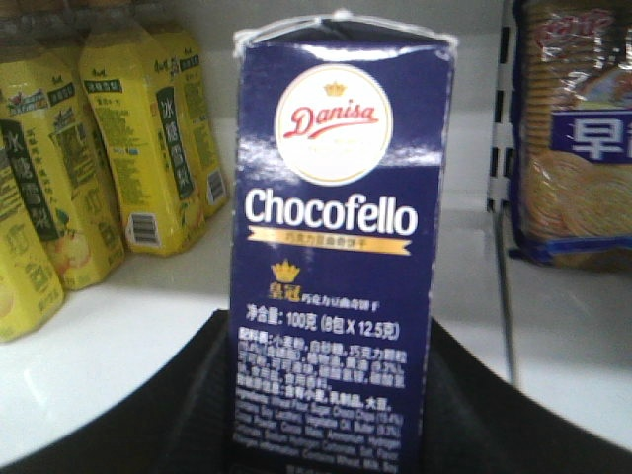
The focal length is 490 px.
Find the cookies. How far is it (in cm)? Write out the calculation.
Pixel: (331, 257)
Endpoints: (232, 241), (435, 246)
Size in the image = √((435 - 232)² + (246 - 241)²) = 203 px
Real size ≈ 4.0 cm
Distance from the camera = focal length · real size / size in the image = 490 · 4.0 / 203 = 9.7 cm
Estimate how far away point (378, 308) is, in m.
0.092
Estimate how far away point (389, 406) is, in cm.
9.3
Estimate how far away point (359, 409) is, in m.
0.095
